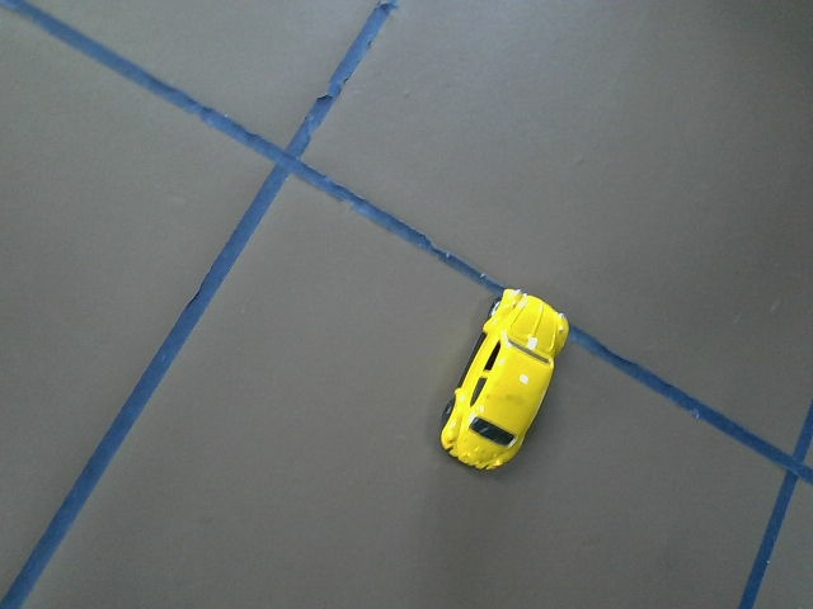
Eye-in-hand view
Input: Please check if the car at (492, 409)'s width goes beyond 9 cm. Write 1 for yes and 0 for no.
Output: 0
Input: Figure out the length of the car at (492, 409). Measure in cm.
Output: 10.7 cm
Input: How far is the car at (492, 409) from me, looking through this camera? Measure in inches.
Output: 13.0 in
